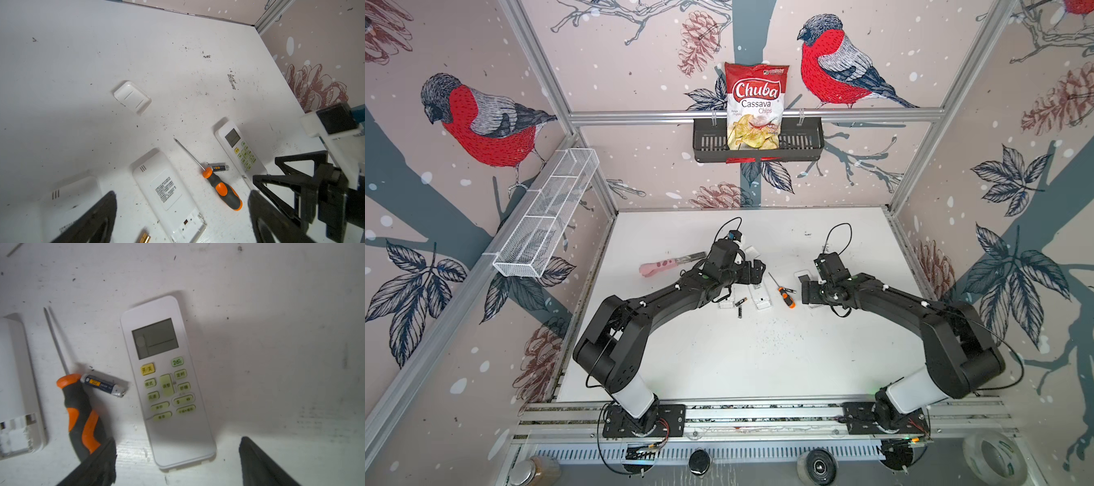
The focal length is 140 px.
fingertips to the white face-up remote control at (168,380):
44 mm
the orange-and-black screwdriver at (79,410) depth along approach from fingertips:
32 mm
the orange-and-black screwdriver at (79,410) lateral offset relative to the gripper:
86 mm to the left
